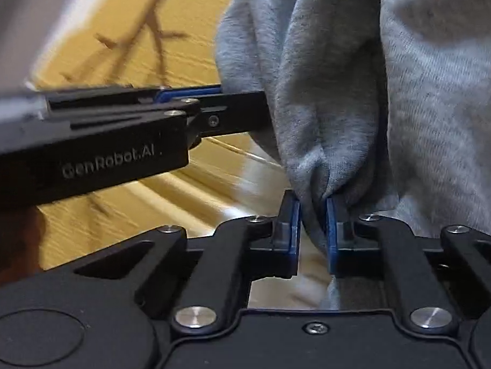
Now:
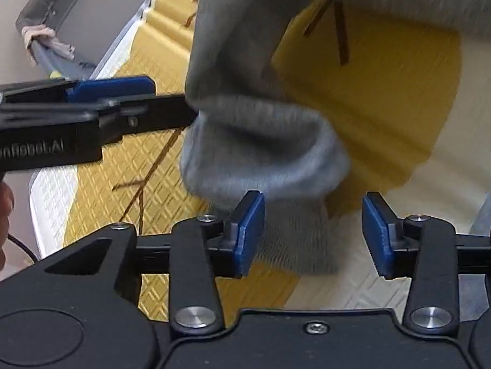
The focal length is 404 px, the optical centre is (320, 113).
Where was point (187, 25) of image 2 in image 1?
hidden
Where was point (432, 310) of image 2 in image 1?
on the gripper
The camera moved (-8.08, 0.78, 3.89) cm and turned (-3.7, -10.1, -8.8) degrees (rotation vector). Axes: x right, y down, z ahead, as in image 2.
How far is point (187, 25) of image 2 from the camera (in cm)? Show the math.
In image 1: hidden, so can't triangulate
Depth by eye ≈ 39.9 cm
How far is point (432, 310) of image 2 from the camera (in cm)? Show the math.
In image 1: it moves with the camera, so can't triangulate
Depth by eye ≈ 5.9 cm
